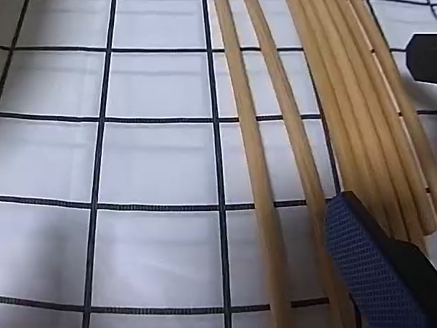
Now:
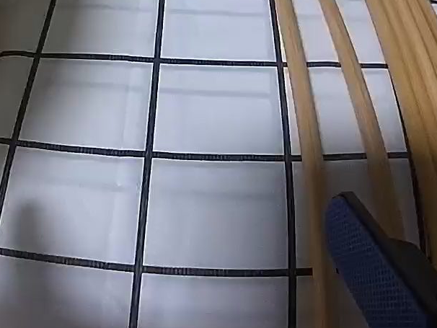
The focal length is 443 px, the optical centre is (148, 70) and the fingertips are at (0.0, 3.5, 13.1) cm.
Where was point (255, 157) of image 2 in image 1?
[190, 121]
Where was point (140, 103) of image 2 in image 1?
[94, 84]
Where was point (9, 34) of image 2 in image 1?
out of view
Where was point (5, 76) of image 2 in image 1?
out of view
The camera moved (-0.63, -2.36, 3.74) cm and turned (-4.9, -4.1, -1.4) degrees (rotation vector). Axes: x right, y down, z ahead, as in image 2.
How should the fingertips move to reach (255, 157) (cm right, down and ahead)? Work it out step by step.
In image 1: (190, 121)
Lens distortion: small
Corrected for the turn = (190, 121) rotated by (4.9, 4.1, 1.4) degrees = (221, 85)
Disparity in y = 85 - 157 = -72 px
Pixels from centre = 85 - 70 = 15 px
Depth = (focal length * move down - pixels from centre * move ahead) / disparity = (443 * (-2.36) - 15 * 3.74) / (-72) = (-1045.48 - 56.1) / (-72) = -1101.58 / (-72) = 15.3 cm
Right of the camera ~ 3.9 cm
Down from the camera ~ 3.1 cm
From the fingertips = (right, down, depth) - fingertips = (3.9, 3.1, 15.3) - (0.0, 3.5, 13.1) = (3.9, -0.4, 2.2) cm
Would the fingertips close on that exact spot? no
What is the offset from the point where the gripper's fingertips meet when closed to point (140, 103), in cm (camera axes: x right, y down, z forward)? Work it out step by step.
In image 1: (94, 84)
Lens distortion: small
Corrected for the turn = (94, 84) rotated by (4.9, 4.1, 1.4) degrees = (126, 45)
Disparity in y = 45 - 103 = -58 px
Pixels from centre = 45 - 70 = -25 px
Depth = (focal length * move down - pixels from centre * move ahead) / disparity = (443 * (-2.36) - (-25) * 3.74) / (-58) = (-1045.48 - (-93.5)) / (-58) = -951.98 / (-58) = 16.4 cm
Right of the camera = (x - centre x) * depth / focal length = (140 - 148) * 16.4 / 443 = -0.3 cm
Down from the camera = (y - centre y) * depth / focal length = (103 - 70) * 16.4 / 443 = 1.2 cm
From the fingertips = (right, down, depth) - fingertips = (-0.3, 1.2, 16.4) - (0.0, 3.5, 13.1) = (-0.3, -2.3, 3.3) cm
Would the fingertips close on that exact spot? no
